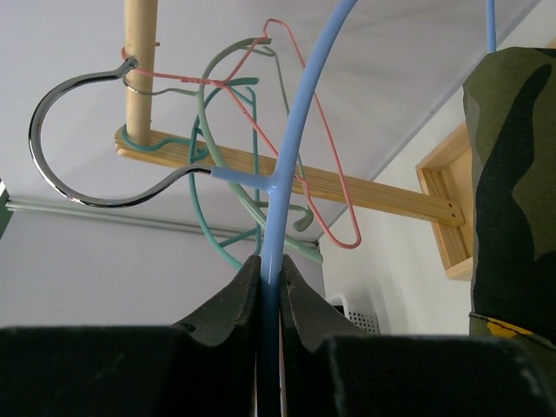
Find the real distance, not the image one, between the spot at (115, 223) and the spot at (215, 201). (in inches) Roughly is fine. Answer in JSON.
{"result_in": 13}

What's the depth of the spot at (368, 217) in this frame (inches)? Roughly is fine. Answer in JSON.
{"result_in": 36}

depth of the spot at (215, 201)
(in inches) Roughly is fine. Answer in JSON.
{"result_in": 40}

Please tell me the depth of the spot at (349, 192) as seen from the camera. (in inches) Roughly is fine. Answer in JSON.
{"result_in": 21}

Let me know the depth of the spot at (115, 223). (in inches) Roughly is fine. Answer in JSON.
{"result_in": 41}

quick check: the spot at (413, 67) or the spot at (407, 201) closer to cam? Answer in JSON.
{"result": "spot at (407, 201)"}

